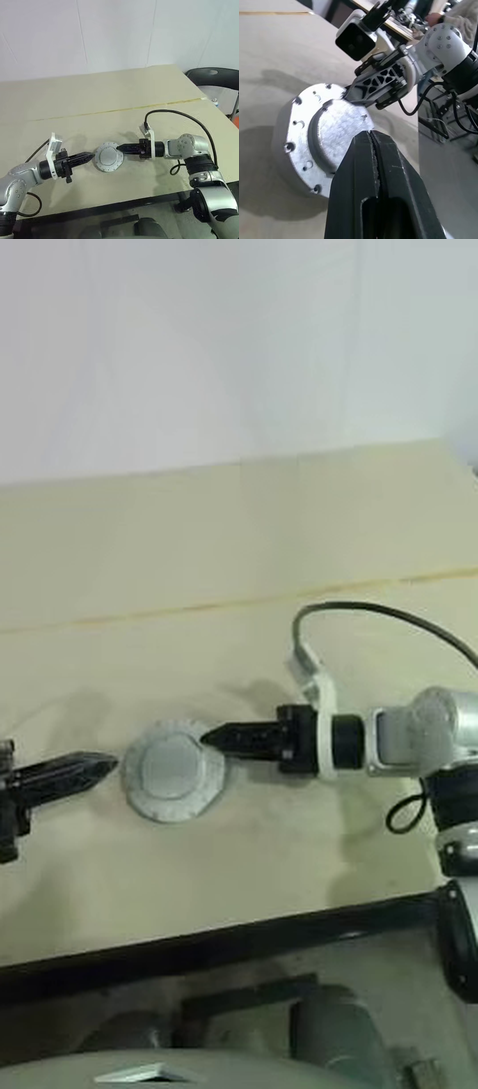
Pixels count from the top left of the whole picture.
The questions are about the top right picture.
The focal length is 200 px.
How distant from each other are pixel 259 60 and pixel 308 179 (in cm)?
23.3

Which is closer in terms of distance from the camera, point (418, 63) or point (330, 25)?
point (418, 63)

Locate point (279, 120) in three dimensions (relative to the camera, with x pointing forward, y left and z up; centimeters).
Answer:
(15.0, 6.1, -0.1)

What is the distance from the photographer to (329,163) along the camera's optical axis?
0.140 meters

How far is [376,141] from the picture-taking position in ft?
0.267

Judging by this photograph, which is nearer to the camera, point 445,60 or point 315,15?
point 445,60

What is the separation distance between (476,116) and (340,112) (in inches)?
9.80

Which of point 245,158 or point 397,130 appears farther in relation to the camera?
point 397,130

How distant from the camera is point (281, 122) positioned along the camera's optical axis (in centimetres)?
14.5

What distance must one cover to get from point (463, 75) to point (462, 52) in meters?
0.032

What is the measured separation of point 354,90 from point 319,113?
0.189 feet

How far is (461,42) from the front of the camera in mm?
275

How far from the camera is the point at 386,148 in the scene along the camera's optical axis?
75 mm

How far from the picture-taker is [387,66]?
23.1 cm

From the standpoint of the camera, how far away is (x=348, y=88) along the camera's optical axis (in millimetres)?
216

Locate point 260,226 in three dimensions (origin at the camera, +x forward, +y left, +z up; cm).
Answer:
(13.8, 7.2, -7.8)

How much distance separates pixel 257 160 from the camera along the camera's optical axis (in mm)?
174

